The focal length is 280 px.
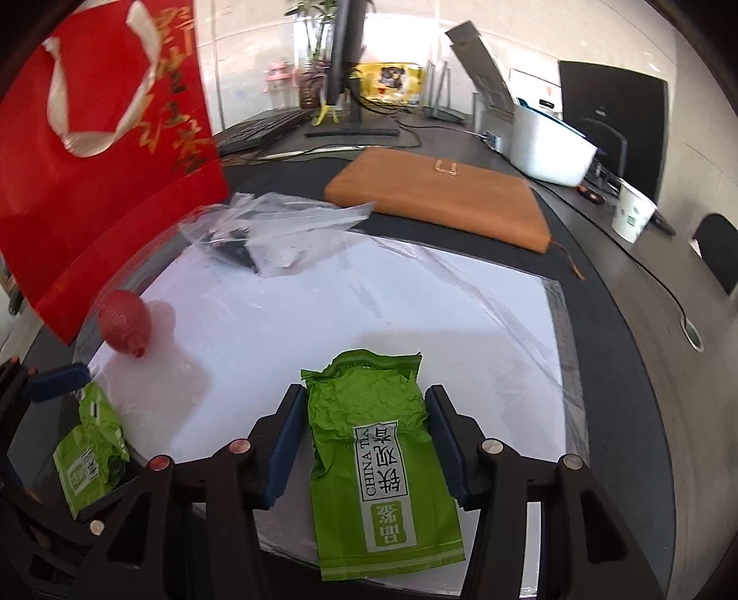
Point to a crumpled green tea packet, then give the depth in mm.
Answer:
(383,466), 96 mm

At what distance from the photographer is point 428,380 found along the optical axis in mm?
138

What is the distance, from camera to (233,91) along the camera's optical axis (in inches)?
36.36

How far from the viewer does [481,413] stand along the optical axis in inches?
4.98

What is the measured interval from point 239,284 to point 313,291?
5.5 centimetres

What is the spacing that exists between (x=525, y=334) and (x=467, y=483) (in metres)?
0.12

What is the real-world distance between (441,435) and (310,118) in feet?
2.91

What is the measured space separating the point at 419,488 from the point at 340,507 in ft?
0.10

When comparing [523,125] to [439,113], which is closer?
[523,125]

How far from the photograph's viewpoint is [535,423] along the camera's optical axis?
0.12m

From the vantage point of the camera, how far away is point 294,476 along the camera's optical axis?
4.21 inches

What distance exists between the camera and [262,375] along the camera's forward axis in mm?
139

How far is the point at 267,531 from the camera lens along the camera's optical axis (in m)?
0.09

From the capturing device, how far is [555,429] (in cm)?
11.8

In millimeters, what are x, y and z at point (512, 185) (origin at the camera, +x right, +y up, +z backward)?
(174, 157, -273)

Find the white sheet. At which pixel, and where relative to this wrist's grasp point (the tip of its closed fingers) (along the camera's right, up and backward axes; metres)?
[323, 314], offset (-0.025, 0.040, -0.036)

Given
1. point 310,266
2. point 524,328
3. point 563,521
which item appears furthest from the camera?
point 310,266

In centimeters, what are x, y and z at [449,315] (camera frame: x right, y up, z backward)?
(5.2, 0.2, -16.5)

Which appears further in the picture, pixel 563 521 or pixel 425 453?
pixel 425 453
